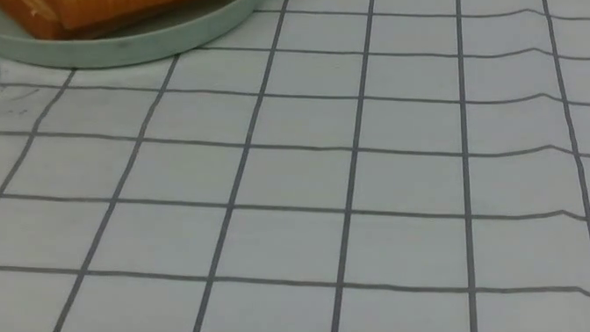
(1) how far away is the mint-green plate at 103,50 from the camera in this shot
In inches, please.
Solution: 15.4
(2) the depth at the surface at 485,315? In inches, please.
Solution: 10.7
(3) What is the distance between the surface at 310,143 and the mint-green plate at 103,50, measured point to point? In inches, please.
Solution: 4.5
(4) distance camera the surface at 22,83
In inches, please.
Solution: 15.8
